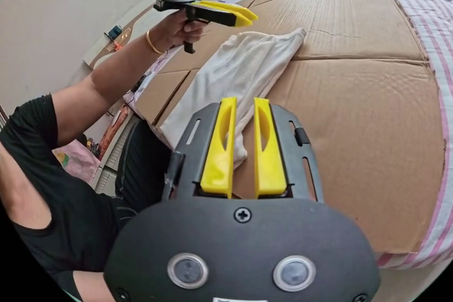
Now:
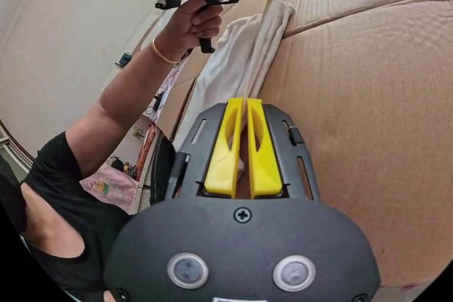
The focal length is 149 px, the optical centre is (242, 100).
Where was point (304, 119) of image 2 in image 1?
[301, 124]
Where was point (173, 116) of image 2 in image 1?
[158, 102]
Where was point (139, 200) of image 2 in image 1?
[98, 180]
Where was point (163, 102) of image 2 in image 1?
[144, 85]
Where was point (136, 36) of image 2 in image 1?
[132, 12]
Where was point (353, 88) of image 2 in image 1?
[339, 109]
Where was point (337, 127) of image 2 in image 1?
[325, 132]
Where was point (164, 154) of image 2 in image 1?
[140, 139]
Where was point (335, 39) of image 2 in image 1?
[332, 73]
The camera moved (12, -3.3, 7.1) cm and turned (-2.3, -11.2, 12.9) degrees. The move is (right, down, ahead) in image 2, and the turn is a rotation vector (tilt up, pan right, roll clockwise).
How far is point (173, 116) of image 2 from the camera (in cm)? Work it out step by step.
Match in image 1: (158, 102)
Lens distortion: too large to triangulate
Depth: about 109.8 cm
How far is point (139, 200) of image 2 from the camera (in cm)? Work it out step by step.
Match in image 1: (98, 180)
Lens distortion: too large to triangulate
Depth: about 176.1 cm
